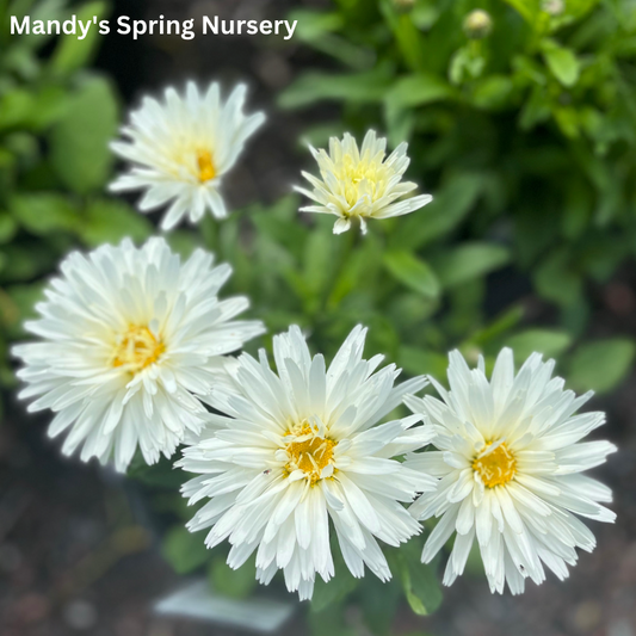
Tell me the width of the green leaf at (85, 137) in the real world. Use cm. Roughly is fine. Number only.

3

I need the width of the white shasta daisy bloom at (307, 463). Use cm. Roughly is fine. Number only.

9

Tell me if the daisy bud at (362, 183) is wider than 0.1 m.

no

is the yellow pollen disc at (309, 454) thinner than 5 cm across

yes

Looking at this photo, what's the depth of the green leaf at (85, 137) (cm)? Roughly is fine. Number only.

58

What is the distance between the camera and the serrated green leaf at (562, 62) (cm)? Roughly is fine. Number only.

47

